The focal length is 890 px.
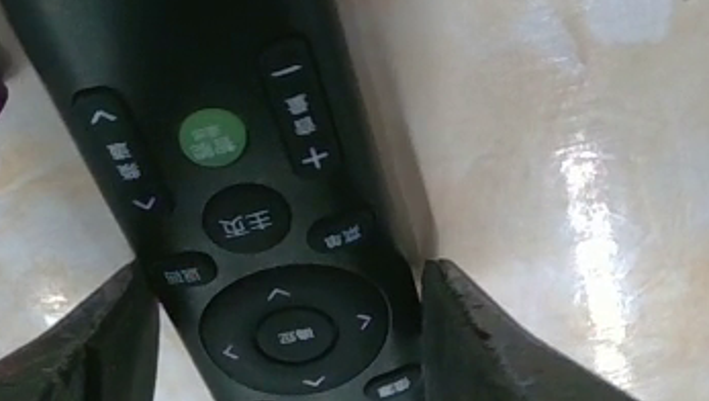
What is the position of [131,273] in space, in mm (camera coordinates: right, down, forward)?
(-33, 11, 129)

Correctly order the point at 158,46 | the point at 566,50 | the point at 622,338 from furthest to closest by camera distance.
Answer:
1. the point at 622,338
2. the point at 566,50
3. the point at 158,46

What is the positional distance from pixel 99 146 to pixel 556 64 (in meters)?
0.07

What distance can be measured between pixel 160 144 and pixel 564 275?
7.9 centimetres

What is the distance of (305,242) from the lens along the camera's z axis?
129mm

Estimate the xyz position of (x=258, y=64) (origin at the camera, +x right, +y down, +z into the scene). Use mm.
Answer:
(-12, -17, 111)

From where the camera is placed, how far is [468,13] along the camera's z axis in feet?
0.41

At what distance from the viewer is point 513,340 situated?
4.23 inches

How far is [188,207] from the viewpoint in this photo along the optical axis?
0.405ft

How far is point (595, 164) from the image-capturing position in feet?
0.47

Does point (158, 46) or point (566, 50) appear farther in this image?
point (566, 50)

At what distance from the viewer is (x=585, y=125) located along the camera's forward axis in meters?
0.14

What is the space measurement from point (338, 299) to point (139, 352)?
0.102 ft

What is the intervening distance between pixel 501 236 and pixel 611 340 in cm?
3.7

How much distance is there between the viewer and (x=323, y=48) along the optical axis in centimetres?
11.2

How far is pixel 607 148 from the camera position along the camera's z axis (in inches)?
5.59

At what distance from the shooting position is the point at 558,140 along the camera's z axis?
0.459ft

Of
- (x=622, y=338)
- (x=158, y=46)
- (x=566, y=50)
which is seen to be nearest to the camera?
(x=158, y=46)

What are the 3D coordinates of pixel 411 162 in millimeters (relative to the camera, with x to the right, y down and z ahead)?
(9, -6, 140)

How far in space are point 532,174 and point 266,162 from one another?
4.7 centimetres

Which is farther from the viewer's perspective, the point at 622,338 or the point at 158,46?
the point at 622,338

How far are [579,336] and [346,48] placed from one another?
83mm
